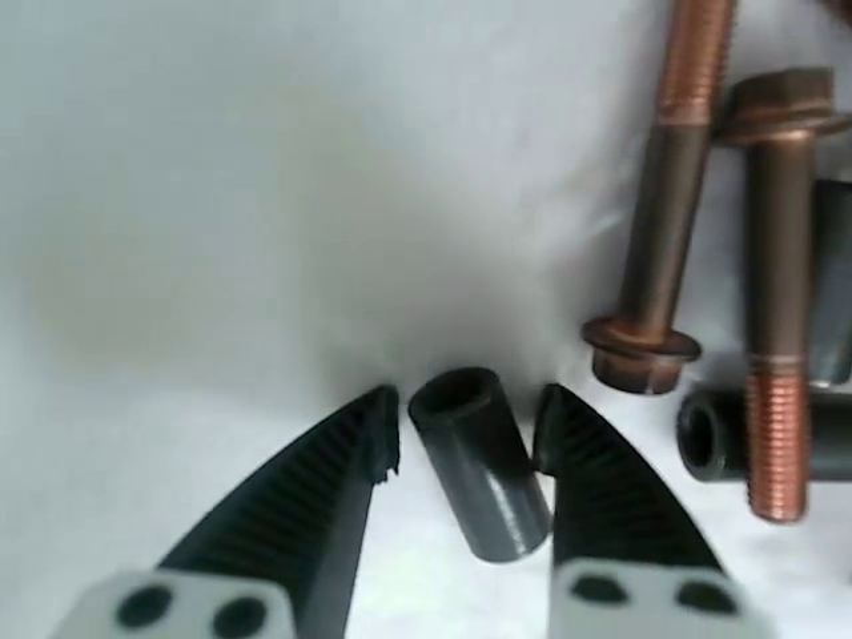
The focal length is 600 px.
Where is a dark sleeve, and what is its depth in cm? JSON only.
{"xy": [482, 466], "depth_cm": 12.2}
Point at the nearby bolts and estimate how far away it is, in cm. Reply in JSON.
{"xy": [658, 199], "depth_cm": 10.7}
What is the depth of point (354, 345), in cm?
12.6
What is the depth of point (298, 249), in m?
0.12
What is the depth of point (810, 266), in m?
0.11
